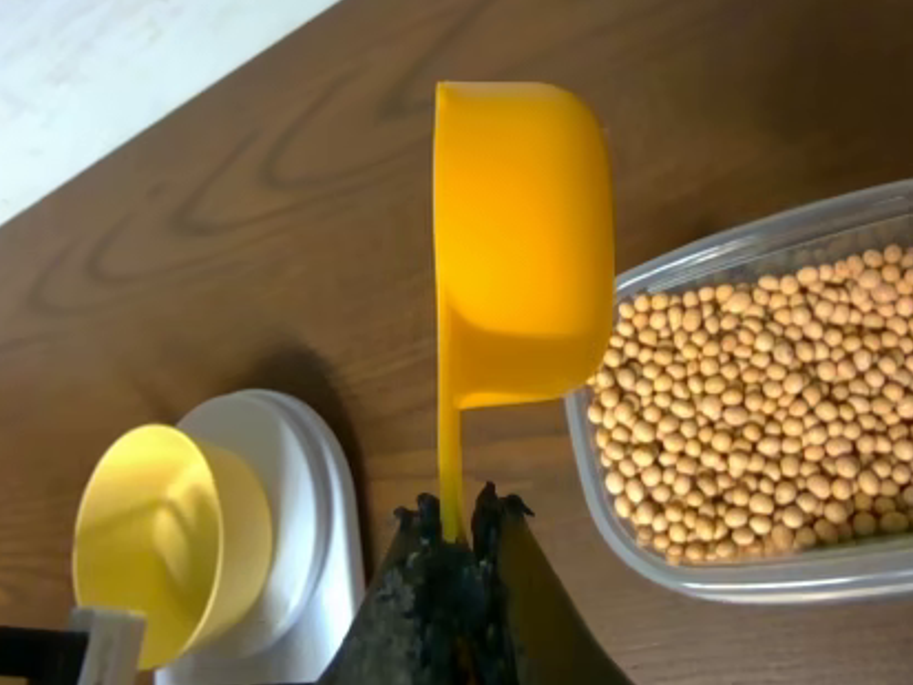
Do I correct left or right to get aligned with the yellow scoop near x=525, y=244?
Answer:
right
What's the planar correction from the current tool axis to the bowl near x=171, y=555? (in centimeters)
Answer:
left by 15.5, down by 22.5
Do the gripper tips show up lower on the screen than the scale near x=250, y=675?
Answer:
no
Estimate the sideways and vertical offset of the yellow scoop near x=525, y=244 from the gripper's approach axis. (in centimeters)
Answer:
right by 1.2, up by 3.8
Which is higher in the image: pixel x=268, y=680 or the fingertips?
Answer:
the fingertips
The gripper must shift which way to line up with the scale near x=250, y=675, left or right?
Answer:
left
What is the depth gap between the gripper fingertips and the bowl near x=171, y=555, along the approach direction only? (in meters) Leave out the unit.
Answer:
0.238
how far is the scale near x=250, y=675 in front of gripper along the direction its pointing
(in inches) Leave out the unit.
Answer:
7.5
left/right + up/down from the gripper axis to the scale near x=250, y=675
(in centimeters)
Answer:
left by 10.3, down by 26.3
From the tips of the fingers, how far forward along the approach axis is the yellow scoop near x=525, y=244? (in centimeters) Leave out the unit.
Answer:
2.3
